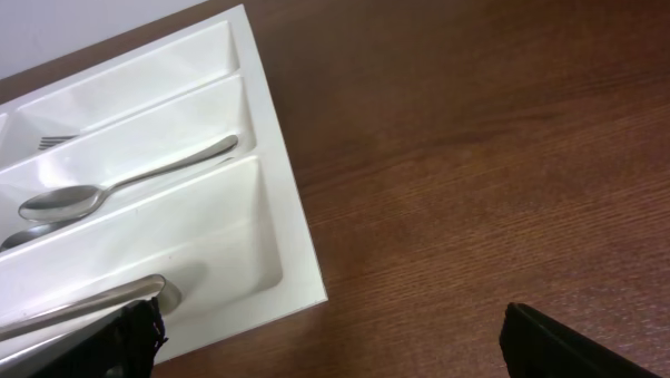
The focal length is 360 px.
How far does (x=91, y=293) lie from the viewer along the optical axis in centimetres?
25.8

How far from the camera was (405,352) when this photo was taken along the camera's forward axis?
0.189 meters

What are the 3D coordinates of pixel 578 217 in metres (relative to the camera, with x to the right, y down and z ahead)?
(0.140, 0.017, 0.210)

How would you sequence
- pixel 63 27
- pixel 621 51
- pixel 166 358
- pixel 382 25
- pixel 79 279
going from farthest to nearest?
pixel 63 27, pixel 382 25, pixel 621 51, pixel 79 279, pixel 166 358

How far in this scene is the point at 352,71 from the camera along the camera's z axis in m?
0.343

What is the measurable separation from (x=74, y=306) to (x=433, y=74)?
0.336 m

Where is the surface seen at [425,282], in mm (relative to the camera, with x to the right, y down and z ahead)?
(52, 54, 208)

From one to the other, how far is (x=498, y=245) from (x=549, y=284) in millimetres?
32

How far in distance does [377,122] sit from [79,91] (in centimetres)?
30.8

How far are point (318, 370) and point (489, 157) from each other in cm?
17.4

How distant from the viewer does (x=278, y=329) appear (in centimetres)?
21.2

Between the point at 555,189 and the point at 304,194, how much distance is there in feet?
0.541

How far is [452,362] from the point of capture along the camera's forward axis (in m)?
0.182

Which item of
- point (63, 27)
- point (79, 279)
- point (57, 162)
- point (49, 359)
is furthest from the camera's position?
point (63, 27)

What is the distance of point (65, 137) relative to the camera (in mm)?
372

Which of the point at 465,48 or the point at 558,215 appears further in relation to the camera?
the point at 465,48

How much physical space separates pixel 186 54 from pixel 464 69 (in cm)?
27.2

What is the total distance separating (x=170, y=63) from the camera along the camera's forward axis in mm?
367

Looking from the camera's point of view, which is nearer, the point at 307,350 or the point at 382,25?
the point at 307,350

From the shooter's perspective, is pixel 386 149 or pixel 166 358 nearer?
pixel 166 358

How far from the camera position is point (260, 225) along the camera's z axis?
0.837ft

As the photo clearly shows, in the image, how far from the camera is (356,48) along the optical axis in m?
0.366

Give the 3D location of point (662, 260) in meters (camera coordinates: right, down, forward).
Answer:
(0.168, 0.036, 0.187)
